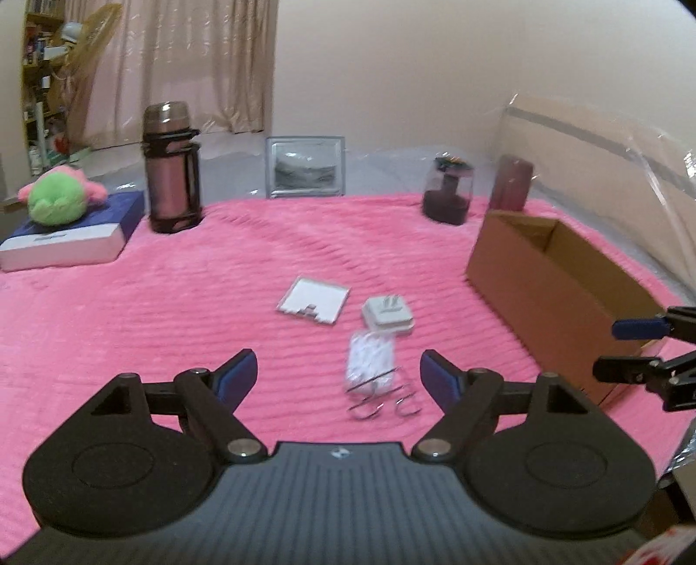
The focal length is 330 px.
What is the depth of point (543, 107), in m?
1.253
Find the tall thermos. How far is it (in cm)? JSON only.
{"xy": [172, 170], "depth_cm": 59.8}
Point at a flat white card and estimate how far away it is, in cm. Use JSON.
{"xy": [313, 299], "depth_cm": 49.3}
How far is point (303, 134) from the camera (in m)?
1.324
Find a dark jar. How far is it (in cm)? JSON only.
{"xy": [448, 191], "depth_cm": 75.1}
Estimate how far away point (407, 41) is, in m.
1.189
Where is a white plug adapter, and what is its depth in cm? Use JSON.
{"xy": [388, 313], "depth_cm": 43.9}
